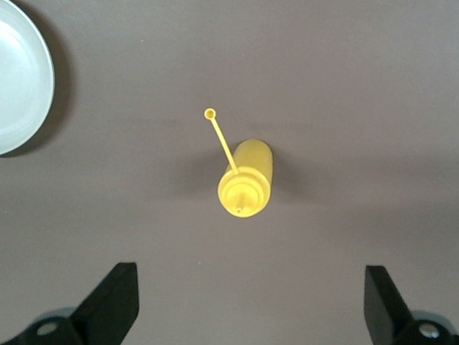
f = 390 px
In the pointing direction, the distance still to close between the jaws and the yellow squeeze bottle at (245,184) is 18 centimeters.
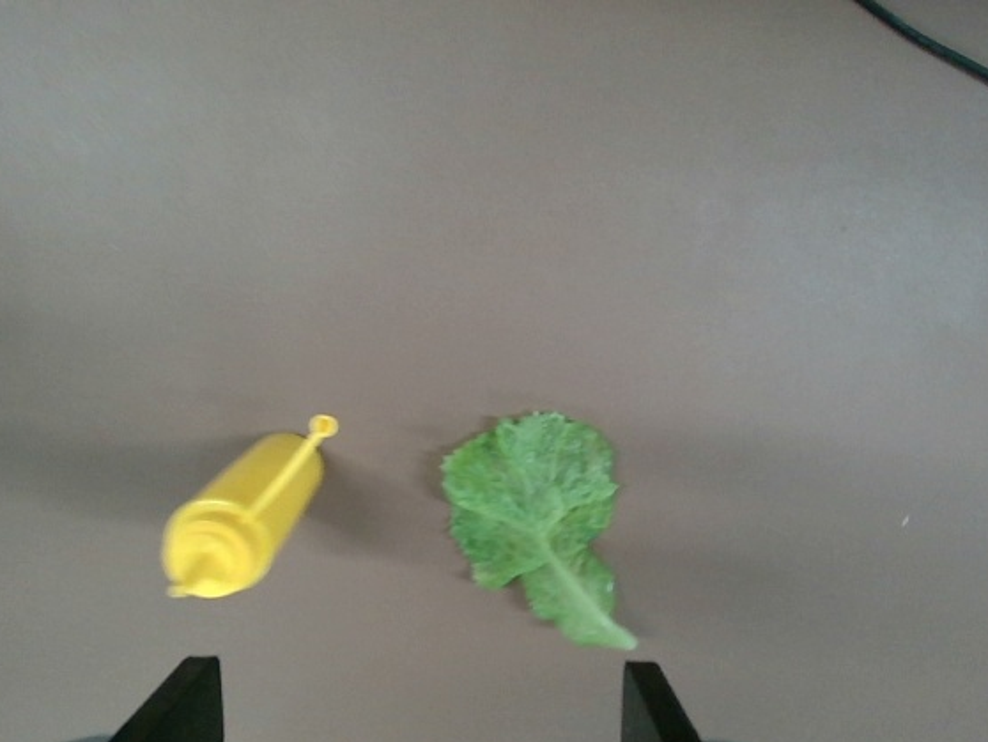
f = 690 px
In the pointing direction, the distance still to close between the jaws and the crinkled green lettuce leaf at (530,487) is 27 centimeters.
